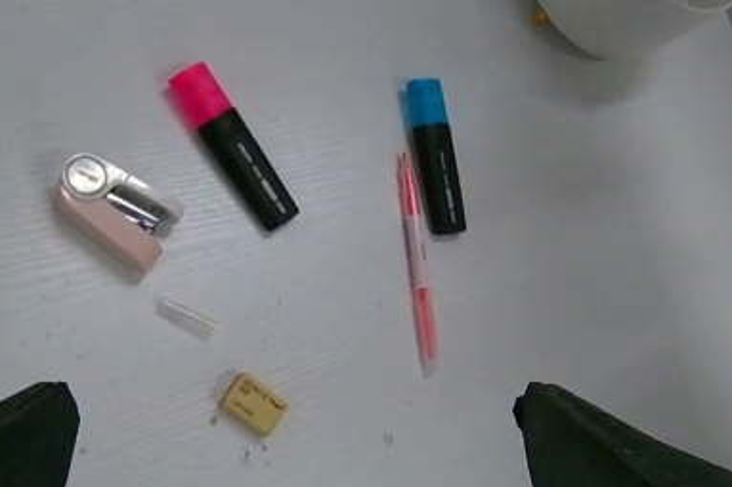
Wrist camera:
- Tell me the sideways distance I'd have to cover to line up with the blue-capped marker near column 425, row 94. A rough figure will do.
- Right: 7cm
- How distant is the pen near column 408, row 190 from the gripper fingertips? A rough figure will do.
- 36cm
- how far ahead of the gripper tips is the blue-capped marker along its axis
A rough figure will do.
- 34cm
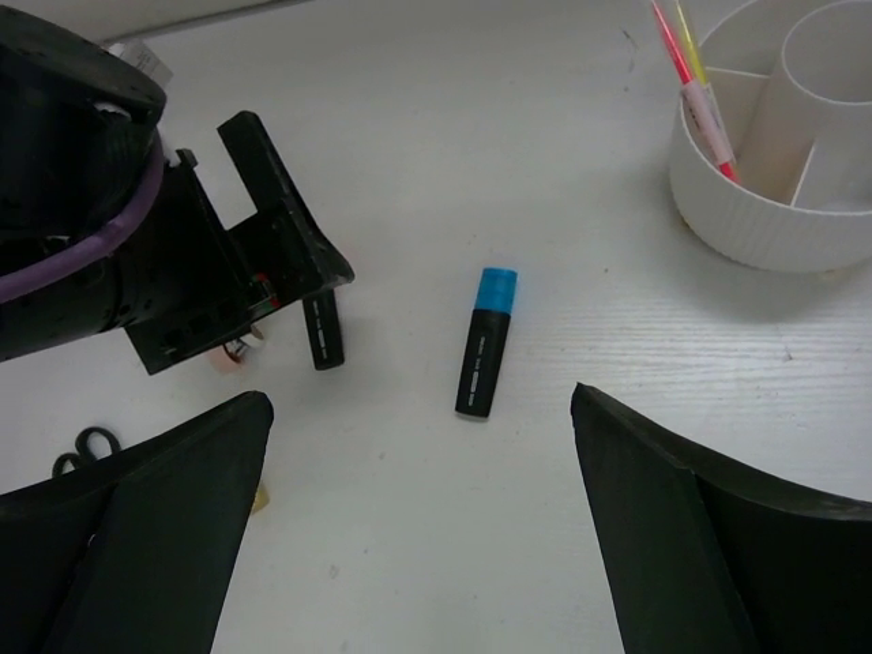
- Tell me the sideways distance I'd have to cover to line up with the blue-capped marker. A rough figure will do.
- Right: 4cm
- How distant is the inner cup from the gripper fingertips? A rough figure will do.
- 30cm
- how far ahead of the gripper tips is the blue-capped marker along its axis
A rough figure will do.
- 17cm
